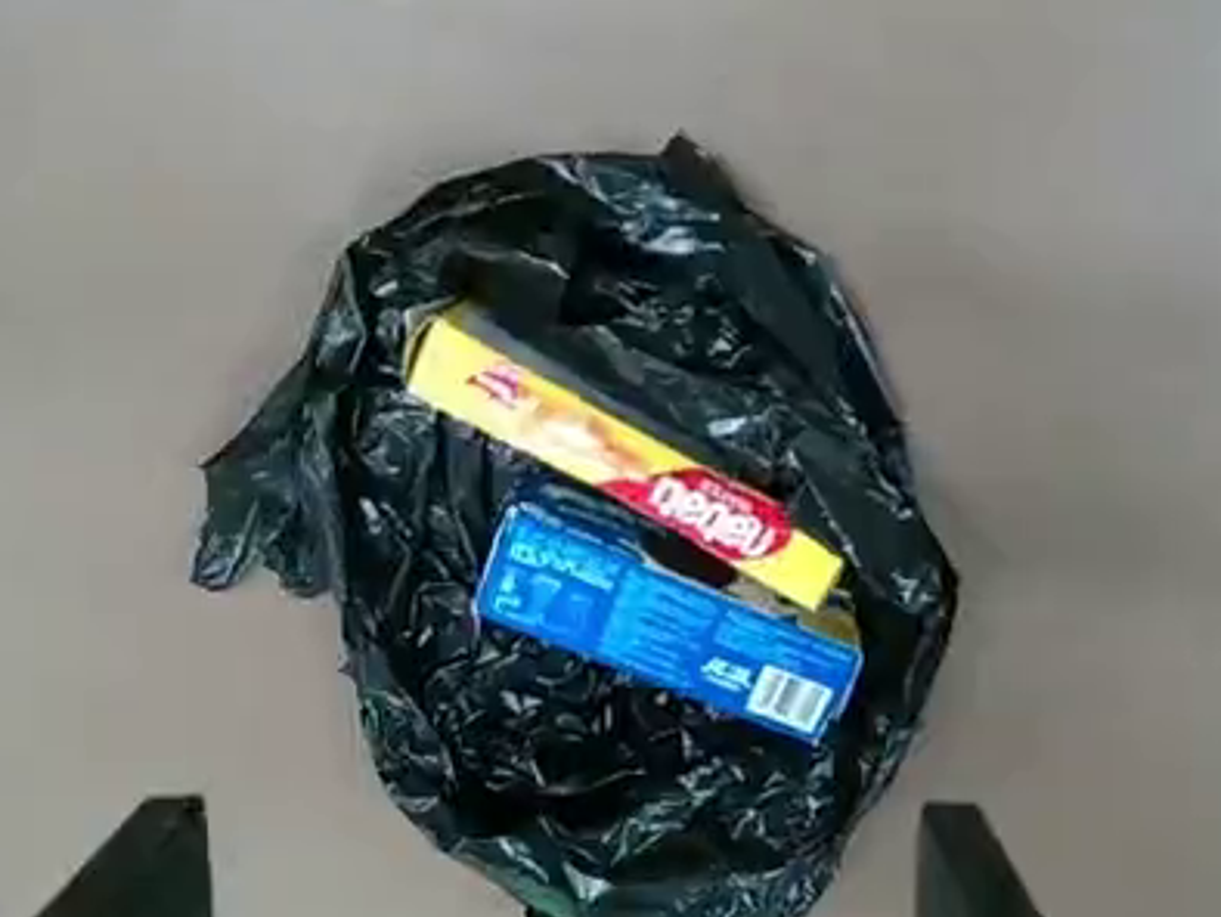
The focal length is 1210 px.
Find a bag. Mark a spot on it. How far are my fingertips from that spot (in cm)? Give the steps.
Where the fingertips would meet: at (570, 822), depth ≈ 15.6 cm
Bag: at (652, 825), depth ≈ 58.7 cm
Ahead = object depth - fingertip depth = 58.7 - 15.6 = 43.1 cm
Right of the fingertips ≈ 1.7 cm
Down from the fingertips ≈ 14.2 cm
Distance = √(ahead² + right² + down²) = √(43.1² + 1.7² + 14.2²) = 45.4 cm
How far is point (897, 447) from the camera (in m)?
0.572
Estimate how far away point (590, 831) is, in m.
0.583
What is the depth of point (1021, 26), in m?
0.532
